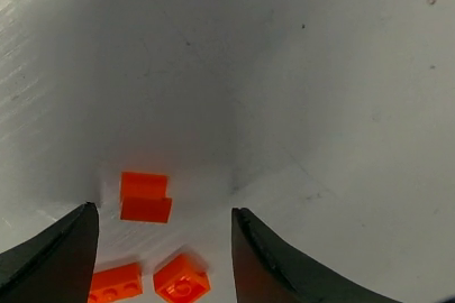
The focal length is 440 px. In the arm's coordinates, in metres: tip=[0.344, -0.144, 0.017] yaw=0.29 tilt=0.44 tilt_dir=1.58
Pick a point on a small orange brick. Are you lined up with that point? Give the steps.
Small orange brick: at (118, 283)
Going straight down, the gripper lands at: (163, 214)
Offset right in the picture ≈ -0.017 m
Offset up in the picture ≈ -0.032 m
Picture right, in the arm's axes = (cos(yaw), sin(yaw)) = (cos(0.29), sin(0.29)) = (0.958, 0.286)
Picture up, in the arm's axes = (-sin(yaw), cos(yaw)) = (-0.286, 0.958)
Move = offset right × picture right + offset up × picture up = -0.017 × (0.958, 0.286) + (-0.032) × (-0.286, 0.958) = (-0.007, -0.036) m
New position = tip + move = (0.344, -0.144) + (-0.007, -0.036) = (0.337, -0.180) m
Distance to move = √((-0.007)² + (-0.036)²) = 0.037 m
Lined up (within 0.02 m)? 0.037 ≥ 0.02, so no
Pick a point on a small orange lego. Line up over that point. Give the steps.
Small orange lego: at (180, 282)
Going straight down, the gripper lands at: (163, 214)
Offset right in the picture ≈ 0.006 m
Offset up in the picture ≈ -0.034 m
Picture right, in the arm's axes = (cos(yaw), sin(yaw)) = (cos(0.29), sin(0.29)) = (0.958, 0.286)
Picture up, in the arm's axes = (-sin(yaw), cos(yaw)) = (-0.286, 0.958)
Move = offset right × picture right + offset up × picture up = 0.006 × (0.958, 0.286) + (-0.034) × (-0.286, 0.958) = (0.015, -0.031) m
New position = tip + move = (0.344, -0.144) + (0.015, -0.031) = (0.359, -0.175) m
Distance to move = √(0.015² + (-0.031)²) = 0.034 m
Already lined up (within 0.02 m)? 0.034 ≥ 0.02, so no
